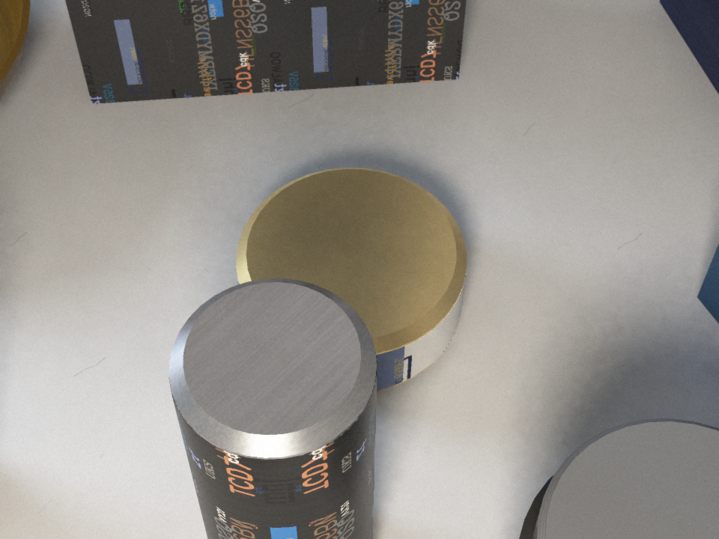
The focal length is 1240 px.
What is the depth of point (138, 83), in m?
0.534
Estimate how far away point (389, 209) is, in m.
0.466
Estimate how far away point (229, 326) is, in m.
0.319
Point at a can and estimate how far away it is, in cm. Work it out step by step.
Pixel: (367, 258)
Edges: (274, 192), (455, 330)
Size in pixels = √((455 - 274)² + (330 - 192)²) = 228 px
Actual size ≈ 8.6 cm
Distance from the camera = focal length · actual size / size in pixels = 1240 · 8.6 / 228 = 46.8 cm
